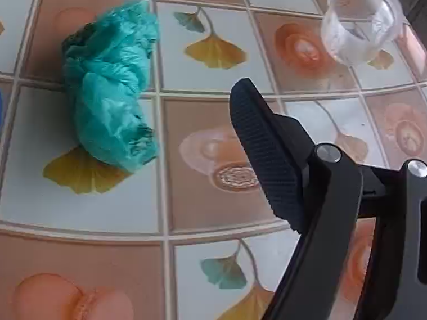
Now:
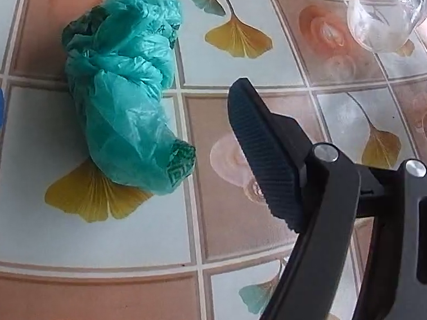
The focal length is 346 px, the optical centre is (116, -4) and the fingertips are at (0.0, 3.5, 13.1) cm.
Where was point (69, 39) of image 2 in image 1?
[66, 49]
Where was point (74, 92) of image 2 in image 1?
[68, 90]
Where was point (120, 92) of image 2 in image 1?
[99, 87]
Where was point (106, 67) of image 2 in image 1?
[91, 70]
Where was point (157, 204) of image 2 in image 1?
[133, 183]
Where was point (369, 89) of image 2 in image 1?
[339, 98]
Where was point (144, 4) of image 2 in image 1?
[123, 22]
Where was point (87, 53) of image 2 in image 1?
[79, 59]
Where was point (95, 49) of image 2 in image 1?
[86, 56]
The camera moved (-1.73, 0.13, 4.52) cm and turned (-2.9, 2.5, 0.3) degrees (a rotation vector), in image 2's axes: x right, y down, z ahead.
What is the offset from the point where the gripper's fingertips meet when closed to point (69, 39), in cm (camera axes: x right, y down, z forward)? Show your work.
Same point in image 1: (66, 49)
Lens distortion: small
Corrected for the turn = (66, 49) rotated by (2.9, -2.5, -0.3) degrees = (51, 32)
Disparity in x = 51 - 69 = -18 px
Pixels from centre = 51 - 116 = -65 px
Depth = (focal length × move right - pixels from centre × move ahead) / disparity = (346 × (-1.73) - (-65) × 4.52) / (-18) = (-598.58 - (-293.8)) / (-18) = -304.78 / (-18) = 16.9 cm
Right of the camera = (x - centre x) × depth / focal length = (69 - 116) × 16.9 / 346 = -2.3 cm
Down from the camera = (y - centre y) × depth / focal length = (39 - (-4)) × 16.9 / 346 = 2.1 cm
From the fingertips = (right, down, depth) - fingertips = (-2.3, 2.1, 16.9) - (0.0, 3.5, 13.1) = (-2.3, -1.4, 3.8) cm
If I closed now, would that point be between the fingertips? no
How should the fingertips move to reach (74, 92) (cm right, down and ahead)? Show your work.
Same point in image 1: (68, 90)
Lens distortion: small
Corrected for the turn = (68, 90) rotated by (2.9, -2.5, -0.3) degrees = (54, 72)
Disparity in x = 54 - 74 = -20 px
Pixels from centre = 54 - 116 = -62 px
Depth = (focal length × move right - pixels from centre × move ahead) / disparity = (346 × (-1.73) - (-62) × 4.52) / (-20) = (-598.58 - (-280.24)) / (-20) = -318.34 / (-20) = 15.9 cm
Right of the camera ≈ -2.0 cm
Down from the camera ≈ 4.6 cm
From the fingertips = (right, down, depth) - fingertips = (-2.0, 4.6, 15.9) - (0.0, 3.5, 13.1) = (-2.0, 1.1, 2.8) cm
If I closed now, would that point be between the fingertips? no
